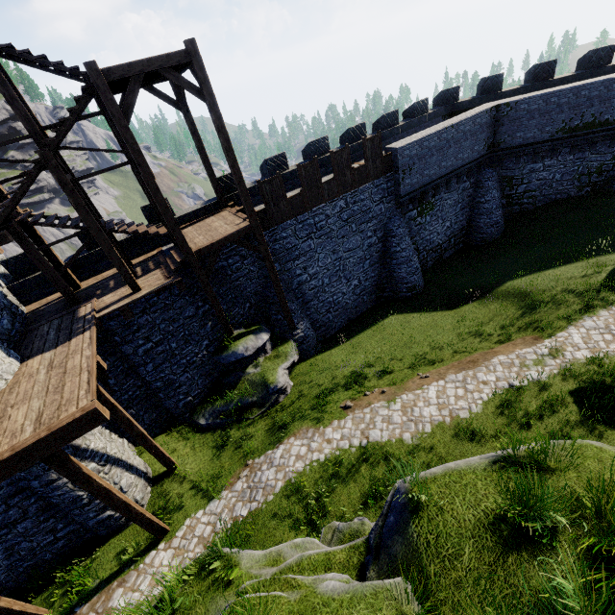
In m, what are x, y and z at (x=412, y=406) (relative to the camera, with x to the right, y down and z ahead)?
(3.92, 3.70, 11.45)

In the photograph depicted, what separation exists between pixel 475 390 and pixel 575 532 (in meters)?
7.43

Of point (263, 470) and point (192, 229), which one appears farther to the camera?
point (192, 229)

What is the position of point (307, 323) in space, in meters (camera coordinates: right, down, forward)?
(-0.03, 0.88, 17.05)

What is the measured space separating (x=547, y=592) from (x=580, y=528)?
1071 millimetres

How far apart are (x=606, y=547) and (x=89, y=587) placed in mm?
12968

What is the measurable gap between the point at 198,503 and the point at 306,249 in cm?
1194

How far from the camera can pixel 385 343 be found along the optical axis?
653 inches

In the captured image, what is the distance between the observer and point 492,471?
5258mm

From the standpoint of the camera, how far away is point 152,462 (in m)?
12.2

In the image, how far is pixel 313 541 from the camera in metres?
6.68

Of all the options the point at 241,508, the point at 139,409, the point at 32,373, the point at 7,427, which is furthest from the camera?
the point at 139,409

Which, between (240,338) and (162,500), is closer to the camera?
(162,500)

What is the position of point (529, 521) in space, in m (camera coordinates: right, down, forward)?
(3.18, 3.06, 4.39)

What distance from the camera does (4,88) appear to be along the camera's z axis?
9227 millimetres

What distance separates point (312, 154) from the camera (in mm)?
18234

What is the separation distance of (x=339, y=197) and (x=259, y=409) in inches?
442

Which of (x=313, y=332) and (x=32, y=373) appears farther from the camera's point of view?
(x=313, y=332)

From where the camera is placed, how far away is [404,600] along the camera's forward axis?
4.40 metres

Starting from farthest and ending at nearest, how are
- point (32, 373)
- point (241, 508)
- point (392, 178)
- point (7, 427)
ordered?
point (392, 178)
point (241, 508)
point (32, 373)
point (7, 427)

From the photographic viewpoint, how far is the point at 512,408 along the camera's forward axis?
10266 mm

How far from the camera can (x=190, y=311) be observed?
13172mm

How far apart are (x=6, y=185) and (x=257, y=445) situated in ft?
289
